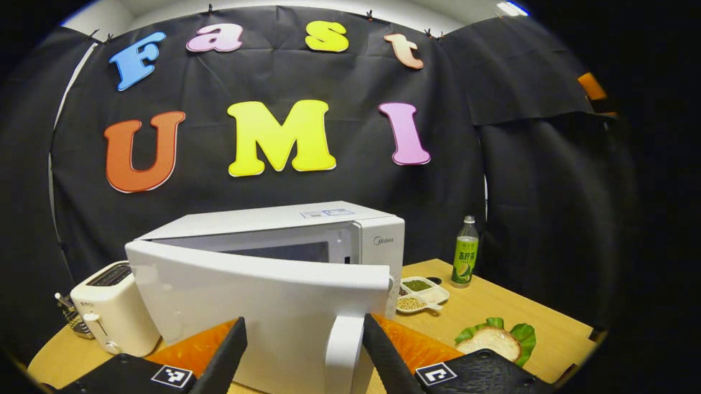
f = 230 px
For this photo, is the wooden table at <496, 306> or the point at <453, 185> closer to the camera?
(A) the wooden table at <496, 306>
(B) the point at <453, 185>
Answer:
A
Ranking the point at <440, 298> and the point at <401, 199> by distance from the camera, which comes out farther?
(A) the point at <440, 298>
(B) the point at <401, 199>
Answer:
B
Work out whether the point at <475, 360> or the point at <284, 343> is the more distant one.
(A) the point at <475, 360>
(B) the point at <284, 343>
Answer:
B
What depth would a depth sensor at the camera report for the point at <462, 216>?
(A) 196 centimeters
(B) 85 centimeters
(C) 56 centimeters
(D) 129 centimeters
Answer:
B
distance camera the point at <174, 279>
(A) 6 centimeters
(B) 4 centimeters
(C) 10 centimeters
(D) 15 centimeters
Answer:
D
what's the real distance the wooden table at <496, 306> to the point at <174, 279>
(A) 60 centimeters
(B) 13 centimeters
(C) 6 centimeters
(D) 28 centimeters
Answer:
A
